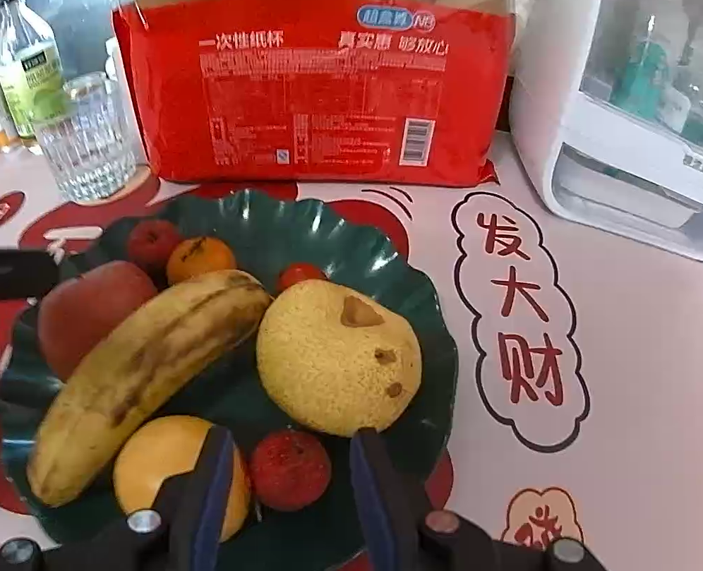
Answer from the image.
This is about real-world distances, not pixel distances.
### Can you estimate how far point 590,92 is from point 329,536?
~12.5 in

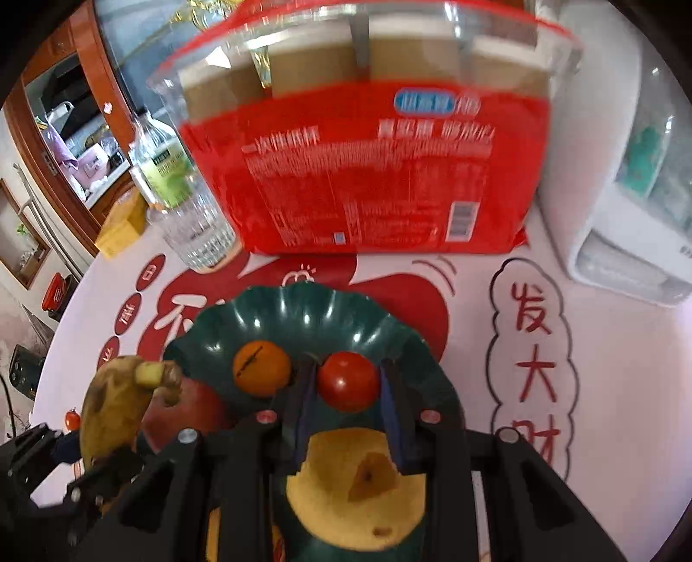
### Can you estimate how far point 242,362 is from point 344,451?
~3.4 in

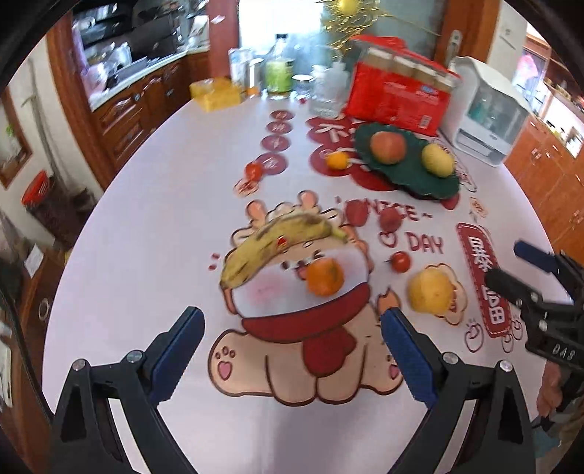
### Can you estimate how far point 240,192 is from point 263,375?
~9.4 in

